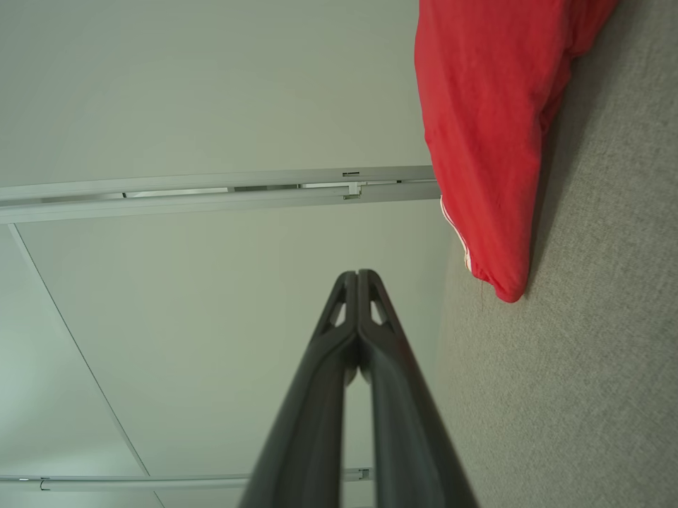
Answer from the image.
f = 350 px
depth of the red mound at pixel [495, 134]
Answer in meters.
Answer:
0.179 meters
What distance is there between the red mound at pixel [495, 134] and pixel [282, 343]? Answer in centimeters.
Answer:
73.9 centimeters
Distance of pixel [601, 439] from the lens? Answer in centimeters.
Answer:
17.4 centimeters
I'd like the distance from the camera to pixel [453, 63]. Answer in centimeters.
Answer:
17.8 centimeters
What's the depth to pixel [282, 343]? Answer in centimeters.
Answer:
83.1 centimeters
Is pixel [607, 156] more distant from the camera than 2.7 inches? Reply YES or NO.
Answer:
YES
